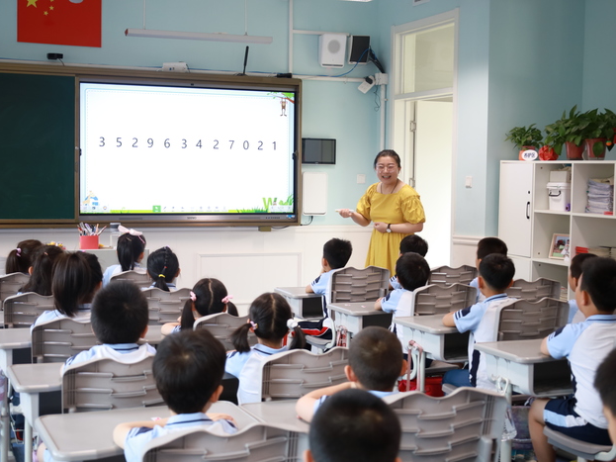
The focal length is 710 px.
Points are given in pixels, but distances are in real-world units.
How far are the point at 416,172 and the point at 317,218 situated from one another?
1250mm

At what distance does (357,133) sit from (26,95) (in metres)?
3.55

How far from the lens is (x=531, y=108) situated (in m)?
6.79

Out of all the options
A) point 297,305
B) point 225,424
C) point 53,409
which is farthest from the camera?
point 297,305

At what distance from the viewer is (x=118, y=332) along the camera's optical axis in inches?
100

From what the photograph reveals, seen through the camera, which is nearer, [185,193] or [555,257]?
[555,257]

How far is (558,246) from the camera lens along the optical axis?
246 inches

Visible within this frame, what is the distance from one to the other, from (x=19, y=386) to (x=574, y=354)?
206 centimetres

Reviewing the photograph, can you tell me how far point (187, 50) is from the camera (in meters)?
7.29

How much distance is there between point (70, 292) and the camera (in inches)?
128

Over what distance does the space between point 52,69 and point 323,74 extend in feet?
9.46

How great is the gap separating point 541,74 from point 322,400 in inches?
219

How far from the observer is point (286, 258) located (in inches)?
308

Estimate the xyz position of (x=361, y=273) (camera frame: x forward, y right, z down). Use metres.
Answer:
(4.75, 0.36, 0.28)

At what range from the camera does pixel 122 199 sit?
7.05 m

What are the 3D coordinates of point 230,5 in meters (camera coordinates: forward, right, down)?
(7.46, -0.81, -2.37)

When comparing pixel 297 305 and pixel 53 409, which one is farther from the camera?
pixel 297 305

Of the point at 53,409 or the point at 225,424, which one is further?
the point at 53,409

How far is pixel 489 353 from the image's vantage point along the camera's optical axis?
123 inches

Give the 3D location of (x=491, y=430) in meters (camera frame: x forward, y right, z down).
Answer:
(2.13, 0.55, 0.60)

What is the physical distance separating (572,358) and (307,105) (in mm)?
5520

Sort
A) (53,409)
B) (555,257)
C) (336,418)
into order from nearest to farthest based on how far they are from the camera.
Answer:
(336,418)
(53,409)
(555,257)

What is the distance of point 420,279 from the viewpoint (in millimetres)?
4209
